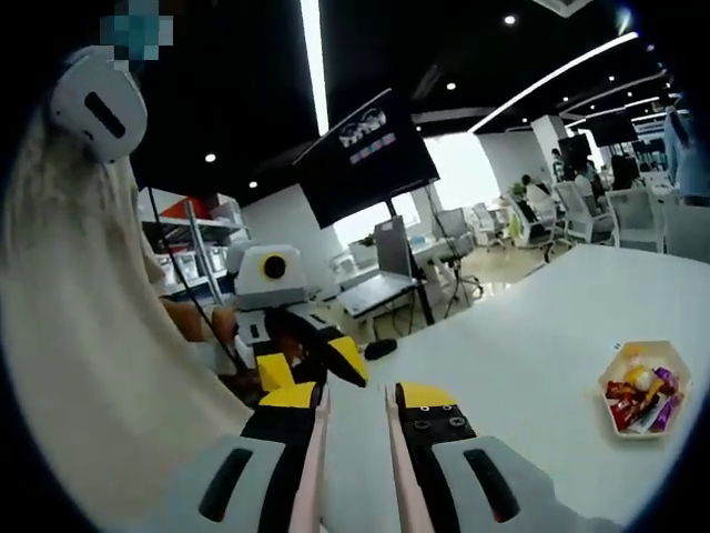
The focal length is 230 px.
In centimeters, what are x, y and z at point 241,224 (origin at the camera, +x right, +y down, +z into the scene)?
(-173.8, -73.3, 309.9)

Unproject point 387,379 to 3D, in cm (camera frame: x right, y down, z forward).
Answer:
(6.8, 25.0, 52.0)

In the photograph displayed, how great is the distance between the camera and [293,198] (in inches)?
177.01

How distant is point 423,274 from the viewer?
968mm

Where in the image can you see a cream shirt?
(78, 368)

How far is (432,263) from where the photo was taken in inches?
96.80

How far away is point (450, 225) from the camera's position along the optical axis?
9.129 ft

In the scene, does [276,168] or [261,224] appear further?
[261,224]

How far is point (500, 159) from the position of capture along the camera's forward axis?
14.654 feet

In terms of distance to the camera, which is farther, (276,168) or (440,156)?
(440,156)

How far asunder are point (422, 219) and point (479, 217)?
1226 mm

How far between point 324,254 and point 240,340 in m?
4.44

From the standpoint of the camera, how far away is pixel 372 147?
0.72 meters

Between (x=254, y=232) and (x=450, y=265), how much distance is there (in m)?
3.89

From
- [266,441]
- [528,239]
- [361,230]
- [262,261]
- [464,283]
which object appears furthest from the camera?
[361,230]

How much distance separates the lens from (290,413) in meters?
0.07

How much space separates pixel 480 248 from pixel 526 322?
4.43 m

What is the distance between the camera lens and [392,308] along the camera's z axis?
125.20 inches
